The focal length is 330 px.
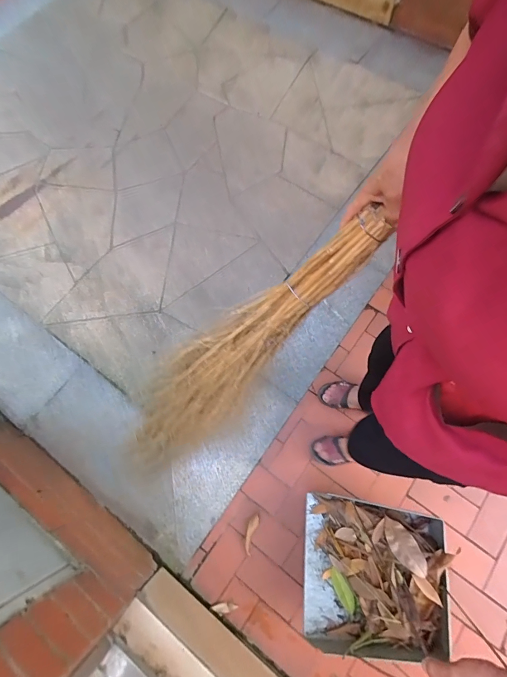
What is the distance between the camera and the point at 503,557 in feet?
3.194

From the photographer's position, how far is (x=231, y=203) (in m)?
1.405

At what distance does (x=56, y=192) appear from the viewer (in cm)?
143.2

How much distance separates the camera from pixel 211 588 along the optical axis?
96.3cm

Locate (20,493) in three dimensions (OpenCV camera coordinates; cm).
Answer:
(-57.9, 38.6, 83.0)

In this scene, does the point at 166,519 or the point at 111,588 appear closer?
the point at 111,588

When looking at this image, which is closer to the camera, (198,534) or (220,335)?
(220,335)

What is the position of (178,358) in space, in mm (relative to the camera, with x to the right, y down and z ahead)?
(-174, 46, 768)

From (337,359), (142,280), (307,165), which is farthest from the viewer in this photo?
(307,165)

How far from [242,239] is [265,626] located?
1265 millimetres

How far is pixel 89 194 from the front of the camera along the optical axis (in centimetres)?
141.0

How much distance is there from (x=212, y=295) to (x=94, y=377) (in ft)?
1.667

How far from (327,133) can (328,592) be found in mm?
1652

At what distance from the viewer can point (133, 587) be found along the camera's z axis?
2.674 feet

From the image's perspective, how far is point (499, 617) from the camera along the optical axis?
937mm

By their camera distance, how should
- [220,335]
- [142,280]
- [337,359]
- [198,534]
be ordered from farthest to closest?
[142,280], [337,359], [198,534], [220,335]

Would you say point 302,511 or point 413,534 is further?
point 302,511

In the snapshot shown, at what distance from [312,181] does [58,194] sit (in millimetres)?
1083

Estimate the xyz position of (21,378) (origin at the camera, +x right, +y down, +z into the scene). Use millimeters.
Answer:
(-814, 139, 1168)

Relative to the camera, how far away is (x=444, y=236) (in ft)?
0.721

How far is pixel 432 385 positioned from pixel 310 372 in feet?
2.551

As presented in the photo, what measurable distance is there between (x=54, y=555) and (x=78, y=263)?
3.311ft

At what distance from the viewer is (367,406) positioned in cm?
107.0
